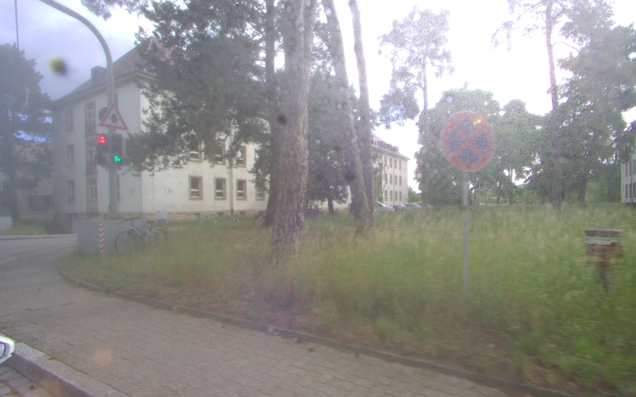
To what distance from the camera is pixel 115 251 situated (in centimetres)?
957

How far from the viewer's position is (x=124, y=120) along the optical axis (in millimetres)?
10497

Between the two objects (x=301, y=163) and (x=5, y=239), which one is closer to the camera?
(x=301, y=163)

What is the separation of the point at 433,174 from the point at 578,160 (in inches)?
638

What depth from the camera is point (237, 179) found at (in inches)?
1481

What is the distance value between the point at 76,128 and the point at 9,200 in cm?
897

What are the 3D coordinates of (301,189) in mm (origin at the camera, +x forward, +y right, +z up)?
(6142, -293, 148)

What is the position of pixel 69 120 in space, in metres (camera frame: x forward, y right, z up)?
(36.18, -25.48, 7.65)

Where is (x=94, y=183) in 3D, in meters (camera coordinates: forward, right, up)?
(33.65, -21.41, 1.34)

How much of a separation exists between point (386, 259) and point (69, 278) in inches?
252

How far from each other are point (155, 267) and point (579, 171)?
158ft

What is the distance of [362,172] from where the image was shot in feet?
33.3

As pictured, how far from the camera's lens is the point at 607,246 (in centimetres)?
385

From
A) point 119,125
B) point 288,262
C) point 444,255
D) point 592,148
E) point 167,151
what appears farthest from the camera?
point 592,148

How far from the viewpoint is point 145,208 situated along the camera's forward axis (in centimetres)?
2893

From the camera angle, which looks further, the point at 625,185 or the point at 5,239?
the point at 625,185

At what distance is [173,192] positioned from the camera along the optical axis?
102ft

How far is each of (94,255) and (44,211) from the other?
48895mm

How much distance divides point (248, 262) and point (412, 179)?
46360 mm

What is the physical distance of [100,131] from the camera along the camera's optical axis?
32673 mm

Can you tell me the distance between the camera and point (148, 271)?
6.47 meters

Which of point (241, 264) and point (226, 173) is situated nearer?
point (241, 264)

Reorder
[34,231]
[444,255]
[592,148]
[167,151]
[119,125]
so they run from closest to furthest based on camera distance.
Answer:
[444,255]
[119,125]
[167,151]
[34,231]
[592,148]
